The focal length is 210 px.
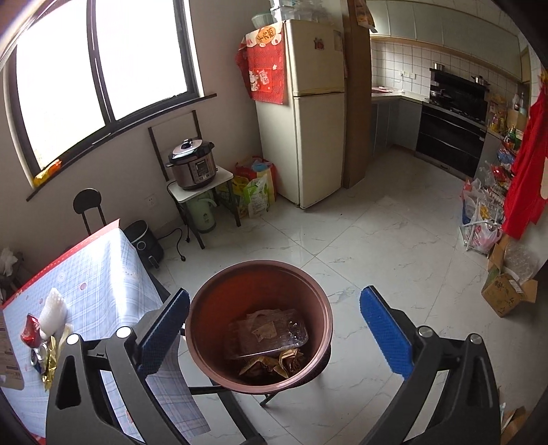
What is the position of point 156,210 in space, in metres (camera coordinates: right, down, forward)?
(-0.903, -0.137, 1.459)

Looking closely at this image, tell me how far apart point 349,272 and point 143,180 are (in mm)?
1513

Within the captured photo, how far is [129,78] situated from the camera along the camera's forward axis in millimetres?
925

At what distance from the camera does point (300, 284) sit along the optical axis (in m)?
0.40

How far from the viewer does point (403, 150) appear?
2387 mm

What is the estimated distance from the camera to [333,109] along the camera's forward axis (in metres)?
1.25

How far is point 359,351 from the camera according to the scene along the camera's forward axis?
2.710 ft

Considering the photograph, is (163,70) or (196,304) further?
(163,70)

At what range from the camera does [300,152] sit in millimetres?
1304

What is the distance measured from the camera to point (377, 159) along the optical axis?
2.22 m

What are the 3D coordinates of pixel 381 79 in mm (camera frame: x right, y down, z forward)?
(1712, -2345, 2385)

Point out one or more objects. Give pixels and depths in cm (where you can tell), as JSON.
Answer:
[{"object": "cream refrigerator", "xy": [315, 113], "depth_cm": 118.2}, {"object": "clear plastic clamshell container", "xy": [271, 334]}]

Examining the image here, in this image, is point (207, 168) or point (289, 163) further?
point (289, 163)

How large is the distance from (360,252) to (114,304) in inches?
51.53

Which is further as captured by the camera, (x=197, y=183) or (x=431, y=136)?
(x=431, y=136)

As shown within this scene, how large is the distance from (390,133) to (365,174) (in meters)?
1.02

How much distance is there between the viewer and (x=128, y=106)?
1046 mm

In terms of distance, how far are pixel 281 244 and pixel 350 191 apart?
2.786ft
